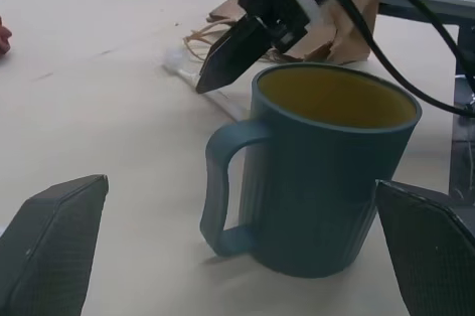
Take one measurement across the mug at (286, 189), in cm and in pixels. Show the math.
True span ≈ 11.7 cm
Edges: (255, 259), (342, 68)
Span in pixels = sqrt((342 - 255)^2 + (259 - 68)^2) = 210 px
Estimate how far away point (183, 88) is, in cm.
41.2
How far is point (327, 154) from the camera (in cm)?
16.9
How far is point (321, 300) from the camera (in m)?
0.20
